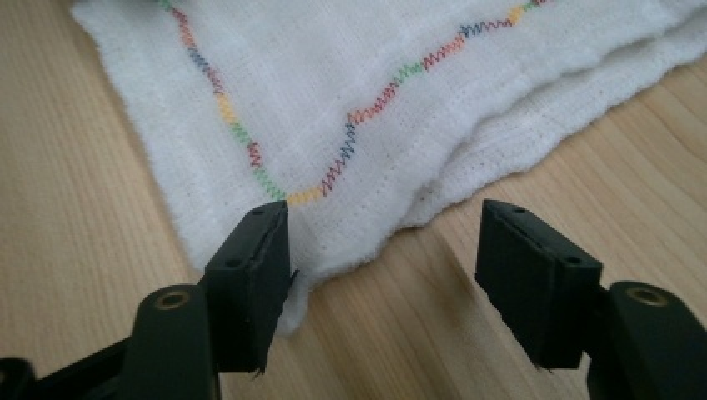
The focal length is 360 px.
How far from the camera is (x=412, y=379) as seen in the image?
0.10 m

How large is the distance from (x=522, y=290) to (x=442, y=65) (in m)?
0.09

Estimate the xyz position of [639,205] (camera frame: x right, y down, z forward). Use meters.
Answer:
(0.098, 0.002, 0.123)

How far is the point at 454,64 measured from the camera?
0.13m

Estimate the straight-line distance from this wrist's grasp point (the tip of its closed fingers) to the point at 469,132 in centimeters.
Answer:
4.4

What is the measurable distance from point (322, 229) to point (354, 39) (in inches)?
3.09

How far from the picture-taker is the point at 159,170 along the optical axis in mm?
120

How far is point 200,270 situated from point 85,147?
0.222 feet

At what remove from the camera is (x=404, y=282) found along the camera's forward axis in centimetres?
11.2

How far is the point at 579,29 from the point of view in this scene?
139 millimetres

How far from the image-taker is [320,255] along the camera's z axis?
10.2 centimetres

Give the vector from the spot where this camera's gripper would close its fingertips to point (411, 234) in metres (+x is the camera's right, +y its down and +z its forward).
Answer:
(0.010, 0.005, 0.005)

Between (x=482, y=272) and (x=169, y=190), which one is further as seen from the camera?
(x=169, y=190)

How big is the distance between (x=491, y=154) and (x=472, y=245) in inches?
1.33

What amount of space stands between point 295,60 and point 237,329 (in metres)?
0.09

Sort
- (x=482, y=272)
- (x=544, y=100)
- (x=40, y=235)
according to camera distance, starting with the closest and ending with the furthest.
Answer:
(x=482, y=272) < (x=40, y=235) < (x=544, y=100)

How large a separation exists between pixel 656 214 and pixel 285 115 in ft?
0.42

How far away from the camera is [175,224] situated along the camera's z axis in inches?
4.39

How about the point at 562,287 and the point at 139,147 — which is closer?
the point at 562,287

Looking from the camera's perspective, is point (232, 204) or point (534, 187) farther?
point (534, 187)

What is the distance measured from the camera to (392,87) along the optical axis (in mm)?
129

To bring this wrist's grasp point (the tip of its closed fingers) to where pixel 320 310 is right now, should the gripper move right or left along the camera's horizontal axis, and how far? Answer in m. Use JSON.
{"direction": "left", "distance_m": 0.018}

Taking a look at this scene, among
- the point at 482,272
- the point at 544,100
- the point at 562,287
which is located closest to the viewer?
the point at 562,287

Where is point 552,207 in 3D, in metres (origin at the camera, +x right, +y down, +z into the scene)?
(0.067, 0.003, 0.122)

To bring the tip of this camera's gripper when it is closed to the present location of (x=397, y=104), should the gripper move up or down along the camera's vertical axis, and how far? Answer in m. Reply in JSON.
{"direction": "up", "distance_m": 0.040}

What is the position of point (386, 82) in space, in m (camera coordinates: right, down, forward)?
(0.012, -0.042, 0.130)

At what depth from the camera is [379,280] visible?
0.367ft
